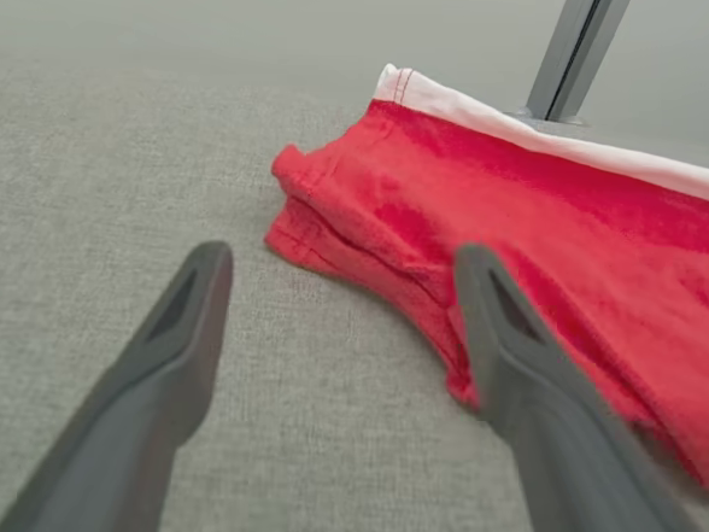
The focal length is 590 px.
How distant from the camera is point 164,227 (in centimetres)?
22.2

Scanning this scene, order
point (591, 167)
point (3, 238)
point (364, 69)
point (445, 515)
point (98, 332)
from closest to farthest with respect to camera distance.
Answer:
point (445, 515) → point (98, 332) → point (3, 238) → point (591, 167) → point (364, 69)

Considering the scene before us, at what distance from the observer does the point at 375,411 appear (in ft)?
0.580

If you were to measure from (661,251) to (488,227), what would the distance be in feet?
0.245

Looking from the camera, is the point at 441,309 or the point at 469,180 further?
the point at 469,180

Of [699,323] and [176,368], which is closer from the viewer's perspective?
[176,368]

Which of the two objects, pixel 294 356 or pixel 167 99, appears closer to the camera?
pixel 294 356

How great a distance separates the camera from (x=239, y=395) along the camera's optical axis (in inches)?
6.85

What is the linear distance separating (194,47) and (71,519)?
2.126 feet

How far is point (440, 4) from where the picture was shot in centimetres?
59.6

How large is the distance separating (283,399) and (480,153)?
153 mm

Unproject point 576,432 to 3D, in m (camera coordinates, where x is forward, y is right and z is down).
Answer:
(0.069, 0.026, 0.019)

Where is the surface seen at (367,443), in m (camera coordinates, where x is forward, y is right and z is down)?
(0.169, 0.004, 0.049)

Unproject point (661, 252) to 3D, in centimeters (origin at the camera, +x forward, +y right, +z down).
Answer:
(22.7, 11.9, -0.5)

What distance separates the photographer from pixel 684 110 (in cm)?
67.2

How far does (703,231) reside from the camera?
0.229 m

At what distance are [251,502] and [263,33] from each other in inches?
22.32

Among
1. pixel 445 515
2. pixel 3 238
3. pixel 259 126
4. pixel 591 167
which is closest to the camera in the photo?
pixel 445 515

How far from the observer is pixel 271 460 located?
0.529 ft

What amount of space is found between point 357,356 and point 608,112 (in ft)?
1.997

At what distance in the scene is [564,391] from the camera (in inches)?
2.90

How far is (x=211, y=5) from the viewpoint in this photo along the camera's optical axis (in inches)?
23.74

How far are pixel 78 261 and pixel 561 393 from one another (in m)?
0.178
